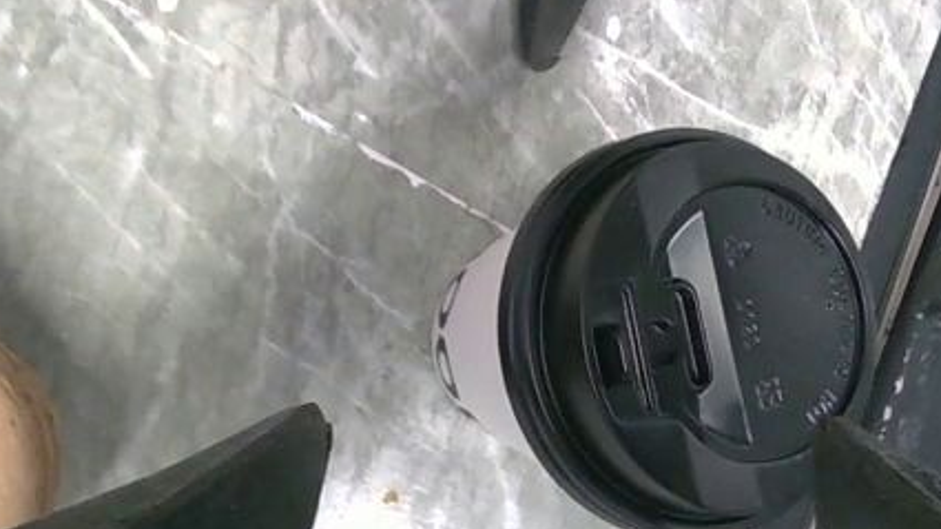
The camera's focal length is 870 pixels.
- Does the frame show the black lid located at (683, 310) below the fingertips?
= no
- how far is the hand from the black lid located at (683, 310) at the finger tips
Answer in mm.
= 41
